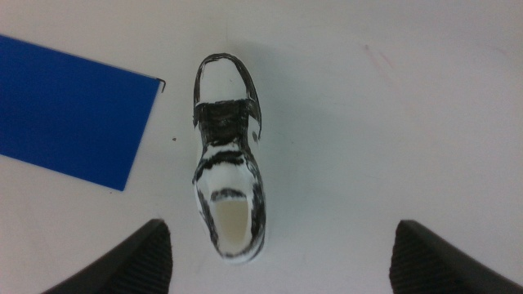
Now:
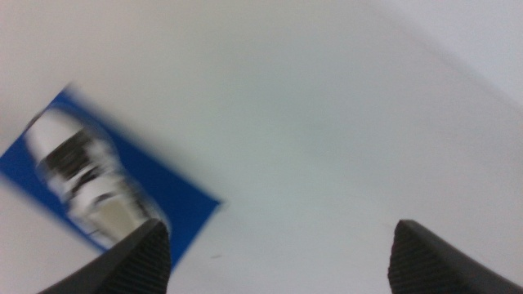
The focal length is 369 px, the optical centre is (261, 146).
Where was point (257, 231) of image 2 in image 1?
hidden
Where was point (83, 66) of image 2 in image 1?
out of view
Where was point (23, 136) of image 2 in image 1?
out of view
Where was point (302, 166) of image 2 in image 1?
[251, 17]
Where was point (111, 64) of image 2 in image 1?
out of view
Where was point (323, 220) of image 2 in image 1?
[290, 72]
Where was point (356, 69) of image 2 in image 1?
out of view
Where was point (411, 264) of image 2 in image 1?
on the gripper
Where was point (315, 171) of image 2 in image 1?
[267, 19]
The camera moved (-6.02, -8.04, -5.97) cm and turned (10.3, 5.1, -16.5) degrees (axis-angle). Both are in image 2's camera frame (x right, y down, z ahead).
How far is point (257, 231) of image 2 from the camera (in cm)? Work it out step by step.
Match in image 1: hidden, so can't triangulate
Depth by eye ≈ 38.3 cm
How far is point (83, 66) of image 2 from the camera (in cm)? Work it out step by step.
Match in image 1: out of view, so can't triangulate
Depth by eye ≈ 40.1 cm
